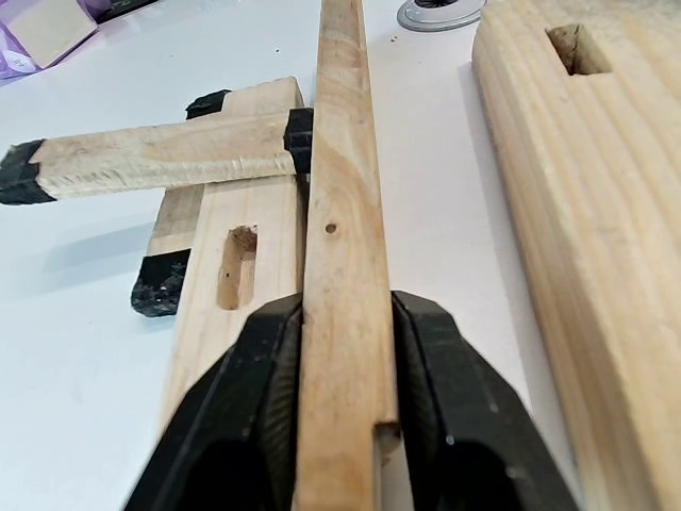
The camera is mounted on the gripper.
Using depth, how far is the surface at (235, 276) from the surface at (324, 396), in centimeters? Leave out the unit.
6.6
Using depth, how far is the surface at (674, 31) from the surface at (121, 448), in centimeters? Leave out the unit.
24.5
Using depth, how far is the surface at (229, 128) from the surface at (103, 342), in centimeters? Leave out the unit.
10.0
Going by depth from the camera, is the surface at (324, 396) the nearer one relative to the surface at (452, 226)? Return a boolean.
True
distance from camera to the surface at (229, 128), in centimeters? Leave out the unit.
12.9
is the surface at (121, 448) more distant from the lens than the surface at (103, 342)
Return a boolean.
False
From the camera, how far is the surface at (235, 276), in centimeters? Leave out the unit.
11.6
